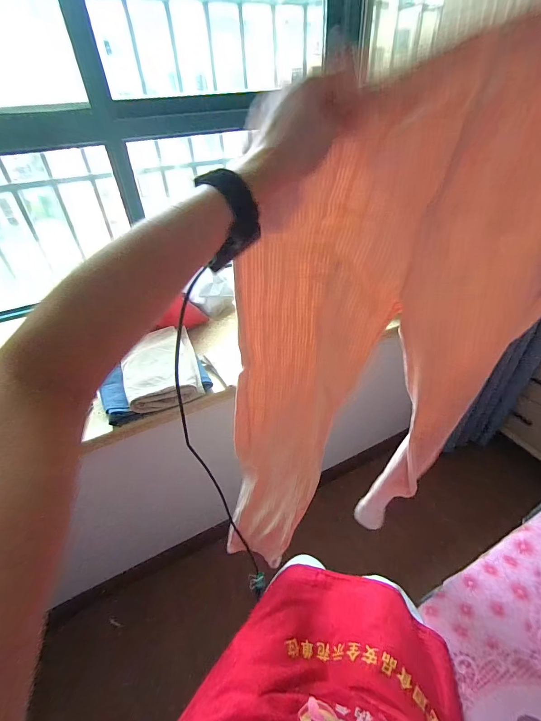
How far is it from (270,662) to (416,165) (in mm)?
717

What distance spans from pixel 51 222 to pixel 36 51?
78.1 centimetres

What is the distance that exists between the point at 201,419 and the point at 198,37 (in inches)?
48.23

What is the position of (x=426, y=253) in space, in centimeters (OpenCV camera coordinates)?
(18.3, -12.5, 39.0)

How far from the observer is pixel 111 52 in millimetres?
984

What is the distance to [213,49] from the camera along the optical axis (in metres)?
1.112

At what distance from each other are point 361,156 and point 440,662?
743mm

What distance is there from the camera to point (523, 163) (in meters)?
0.300

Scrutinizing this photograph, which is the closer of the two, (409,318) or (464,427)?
(409,318)

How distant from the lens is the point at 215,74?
1.146 m

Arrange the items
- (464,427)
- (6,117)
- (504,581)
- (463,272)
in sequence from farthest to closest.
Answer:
(464,427) → (6,117) → (504,581) → (463,272)

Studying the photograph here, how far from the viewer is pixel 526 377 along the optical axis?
3.960 ft

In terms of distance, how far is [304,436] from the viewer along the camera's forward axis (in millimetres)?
580

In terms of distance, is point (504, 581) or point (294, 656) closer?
point (294, 656)

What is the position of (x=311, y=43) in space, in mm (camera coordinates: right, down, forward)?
(155, -1185, 1241)

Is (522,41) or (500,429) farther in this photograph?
(500,429)

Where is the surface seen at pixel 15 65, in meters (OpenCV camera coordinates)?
(-0.991, -1.147, 1.292)

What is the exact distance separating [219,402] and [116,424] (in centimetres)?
23.5

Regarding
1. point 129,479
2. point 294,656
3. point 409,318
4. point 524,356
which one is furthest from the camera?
point 524,356

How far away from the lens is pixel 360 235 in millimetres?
427

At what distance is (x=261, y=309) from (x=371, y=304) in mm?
155

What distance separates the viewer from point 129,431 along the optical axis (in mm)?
736

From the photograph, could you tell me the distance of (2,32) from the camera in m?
1.207
